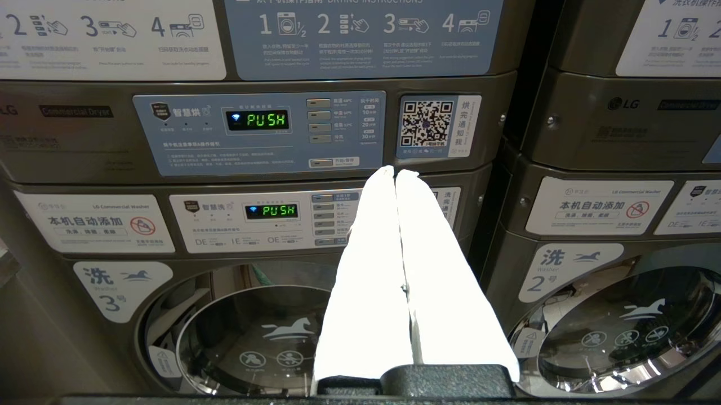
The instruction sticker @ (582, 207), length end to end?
That's around 19.4cm.
